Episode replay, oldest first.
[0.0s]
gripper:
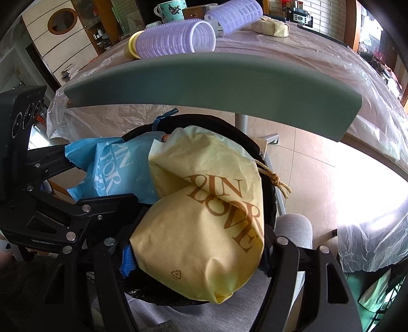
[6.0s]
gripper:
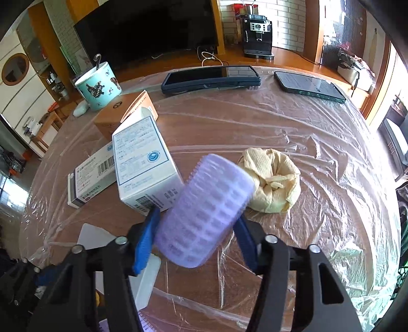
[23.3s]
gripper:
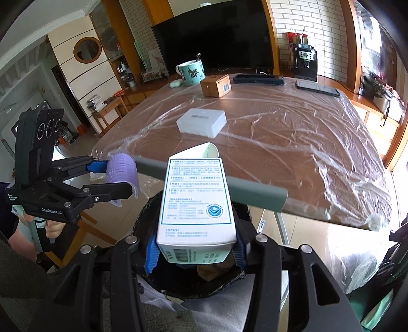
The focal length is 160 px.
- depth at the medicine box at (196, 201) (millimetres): 99
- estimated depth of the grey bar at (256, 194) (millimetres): 166
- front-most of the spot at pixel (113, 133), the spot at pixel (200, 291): spot at pixel (200, 291)
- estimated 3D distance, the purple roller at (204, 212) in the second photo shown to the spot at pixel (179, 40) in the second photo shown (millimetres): 1380
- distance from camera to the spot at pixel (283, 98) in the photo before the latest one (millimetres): 188
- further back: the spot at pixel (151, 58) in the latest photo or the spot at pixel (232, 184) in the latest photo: spot at pixel (151, 58) in the latest photo
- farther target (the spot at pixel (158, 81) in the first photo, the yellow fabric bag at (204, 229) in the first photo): spot at pixel (158, 81) in the first photo
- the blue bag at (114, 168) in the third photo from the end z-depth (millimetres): 122
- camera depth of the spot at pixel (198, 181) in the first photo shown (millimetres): 87
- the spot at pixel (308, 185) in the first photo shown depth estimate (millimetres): 808
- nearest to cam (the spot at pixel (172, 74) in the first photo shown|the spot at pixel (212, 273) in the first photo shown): spot at pixel (212, 273) in the first photo shown
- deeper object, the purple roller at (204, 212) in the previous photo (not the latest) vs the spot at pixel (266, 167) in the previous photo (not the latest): spot at pixel (266, 167) in the previous photo (not the latest)
